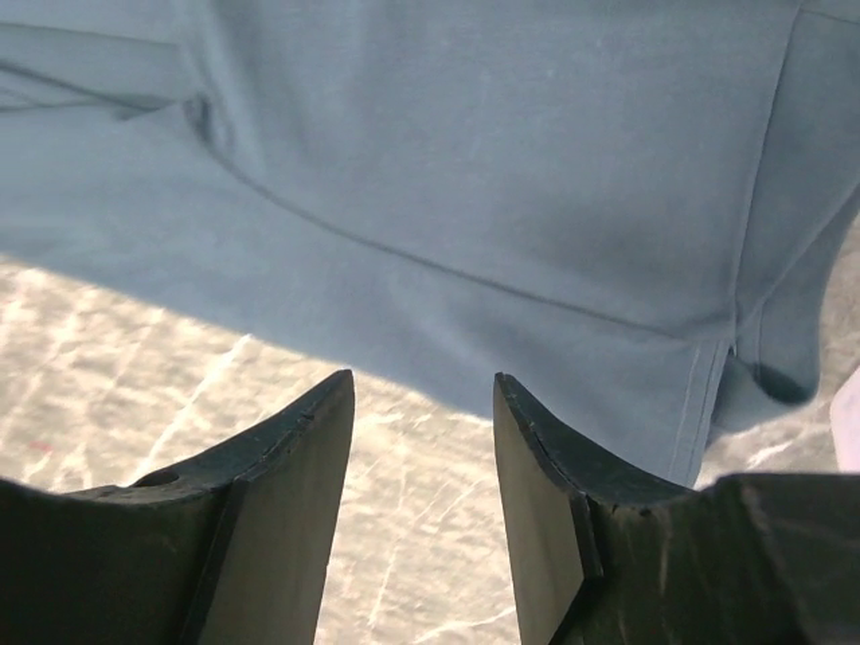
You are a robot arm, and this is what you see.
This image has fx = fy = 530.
**Verify: TCP axis passes within 4.6 cm of the t-shirt at 593,200.**
no

**3 cm forward along the gripper axis — would that still leave it short of the t-shirt at 593,200?**
yes

